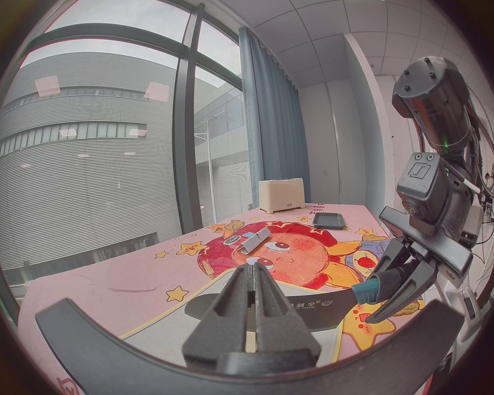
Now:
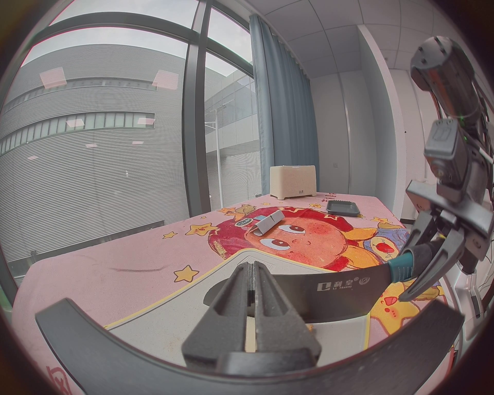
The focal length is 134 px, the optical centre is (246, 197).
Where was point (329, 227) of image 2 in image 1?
[313, 242]
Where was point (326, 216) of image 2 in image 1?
[311, 230]
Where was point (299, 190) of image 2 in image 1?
[287, 203]
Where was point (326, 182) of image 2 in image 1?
[317, 190]
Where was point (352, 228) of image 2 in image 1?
[336, 243]
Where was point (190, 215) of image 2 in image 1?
[181, 228]
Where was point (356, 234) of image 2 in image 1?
[339, 249]
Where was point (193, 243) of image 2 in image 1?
[184, 263]
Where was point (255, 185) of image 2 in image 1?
[247, 194]
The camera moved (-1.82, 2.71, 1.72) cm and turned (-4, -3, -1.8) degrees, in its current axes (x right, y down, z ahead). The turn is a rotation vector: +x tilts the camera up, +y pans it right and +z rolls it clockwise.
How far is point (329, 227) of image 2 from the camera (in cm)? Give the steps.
Match in image 1: (313, 242)
Lens distortion: too large to triangulate
Estimated depth ≈ 29.2 cm
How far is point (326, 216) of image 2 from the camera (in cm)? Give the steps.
Match in image 1: (311, 230)
Lens distortion: too large to triangulate
Estimated depth ≈ 36.1 cm
